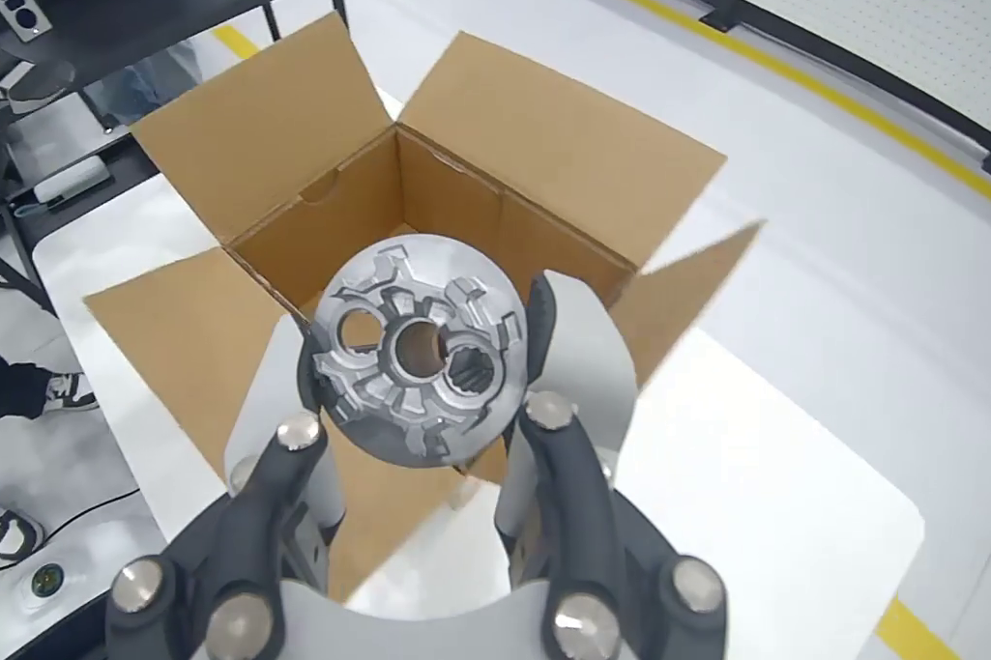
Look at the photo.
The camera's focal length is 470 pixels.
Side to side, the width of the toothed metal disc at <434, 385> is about 4.7cm.
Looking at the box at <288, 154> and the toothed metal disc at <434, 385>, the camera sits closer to the toothed metal disc.
